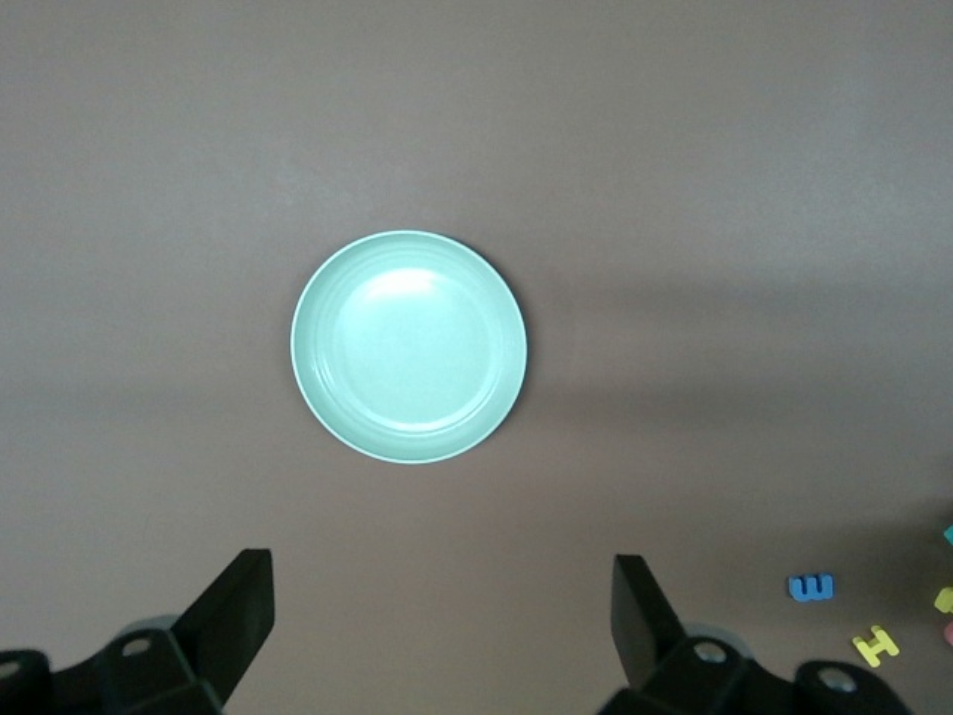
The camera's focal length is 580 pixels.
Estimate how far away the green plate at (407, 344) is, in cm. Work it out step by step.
Real size ~ 20.1 cm
Opposite edges: (291, 347), (527, 347)
Size in pixels = 527 - 291 = 236 px
Depth = focal length * real size / size in pixels = 580 * 20.1 / 236 = 49.4 cm
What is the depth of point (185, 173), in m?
0.489
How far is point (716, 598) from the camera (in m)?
0.549
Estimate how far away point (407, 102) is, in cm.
47.2
